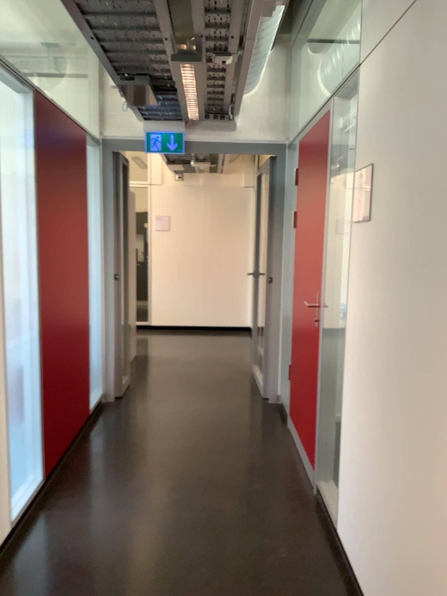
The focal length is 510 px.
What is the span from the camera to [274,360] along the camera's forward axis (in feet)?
13.6

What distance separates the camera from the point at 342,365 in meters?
2.31

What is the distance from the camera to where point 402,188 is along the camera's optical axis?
1.60 m

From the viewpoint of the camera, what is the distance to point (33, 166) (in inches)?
99.6

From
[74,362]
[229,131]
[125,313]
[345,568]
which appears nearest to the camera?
[345,568]

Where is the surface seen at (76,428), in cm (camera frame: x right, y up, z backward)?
(-102, -90, -351)

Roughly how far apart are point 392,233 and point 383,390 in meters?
0.53

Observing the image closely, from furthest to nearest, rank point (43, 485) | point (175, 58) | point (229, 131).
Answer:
point (229, 131)
point (43, 485)
point (175, 58)

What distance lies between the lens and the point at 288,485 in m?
2.94

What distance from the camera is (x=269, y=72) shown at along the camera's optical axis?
13.0 feet

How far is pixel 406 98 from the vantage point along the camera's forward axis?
158 centimetres

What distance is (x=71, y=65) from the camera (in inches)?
156

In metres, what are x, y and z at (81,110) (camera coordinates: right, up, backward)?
(-1.12, 1.48, -4.01)

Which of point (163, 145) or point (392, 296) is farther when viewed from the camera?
point (163, 145)

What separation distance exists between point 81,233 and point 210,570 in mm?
2295

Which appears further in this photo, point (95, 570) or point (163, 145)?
point (163, 145)

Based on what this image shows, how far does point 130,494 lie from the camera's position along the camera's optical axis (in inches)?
110

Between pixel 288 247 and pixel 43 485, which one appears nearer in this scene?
pixel 43 485

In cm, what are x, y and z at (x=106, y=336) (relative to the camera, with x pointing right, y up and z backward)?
(-97, -32, -421)

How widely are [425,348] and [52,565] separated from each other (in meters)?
1.82

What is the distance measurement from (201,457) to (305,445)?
670 mm

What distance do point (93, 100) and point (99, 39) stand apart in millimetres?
1754

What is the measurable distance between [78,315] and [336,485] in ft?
6.76
